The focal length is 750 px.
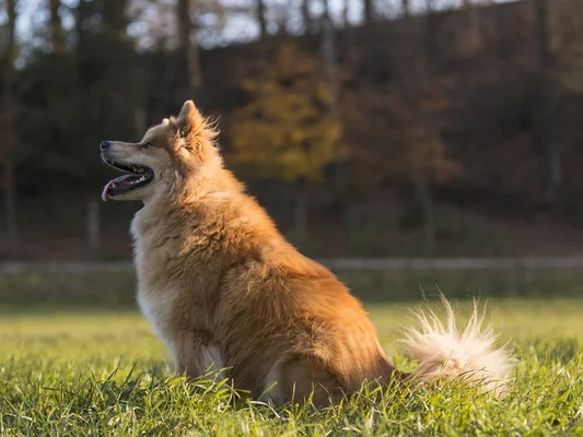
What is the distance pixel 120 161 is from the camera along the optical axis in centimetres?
562

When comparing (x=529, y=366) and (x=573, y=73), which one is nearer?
(x=529, y=366)

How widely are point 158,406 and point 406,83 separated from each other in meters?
27.3

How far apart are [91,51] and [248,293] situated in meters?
28.0

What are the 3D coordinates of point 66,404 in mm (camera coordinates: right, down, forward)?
(-1332, 1102, 4466)

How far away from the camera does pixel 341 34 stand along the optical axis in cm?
3921

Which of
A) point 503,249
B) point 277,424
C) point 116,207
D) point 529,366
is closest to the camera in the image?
point 277,424

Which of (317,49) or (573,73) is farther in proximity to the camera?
(317,49)

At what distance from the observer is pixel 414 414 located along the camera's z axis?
417cm

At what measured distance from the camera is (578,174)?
34796 mm

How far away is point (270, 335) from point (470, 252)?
78.2 feet

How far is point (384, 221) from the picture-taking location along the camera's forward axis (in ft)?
101

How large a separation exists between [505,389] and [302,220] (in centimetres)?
2520

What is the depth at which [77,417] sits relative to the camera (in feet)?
14.1

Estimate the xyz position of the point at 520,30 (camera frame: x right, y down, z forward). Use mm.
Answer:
(12871, -10623, 42454)

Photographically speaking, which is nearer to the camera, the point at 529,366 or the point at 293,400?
the point at 293,400

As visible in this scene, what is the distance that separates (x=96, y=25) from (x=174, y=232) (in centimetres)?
2786

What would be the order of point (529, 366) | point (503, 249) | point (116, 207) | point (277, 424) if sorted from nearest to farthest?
point (277, 424) < point (529, 366) < point (503, 249) < point (116, 207)

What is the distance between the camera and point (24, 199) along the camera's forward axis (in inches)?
1289

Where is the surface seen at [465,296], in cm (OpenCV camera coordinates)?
(447, 201, 1937)

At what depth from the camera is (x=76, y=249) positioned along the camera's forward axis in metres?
28.7

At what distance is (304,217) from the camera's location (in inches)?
1228

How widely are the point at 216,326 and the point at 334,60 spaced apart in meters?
30.5
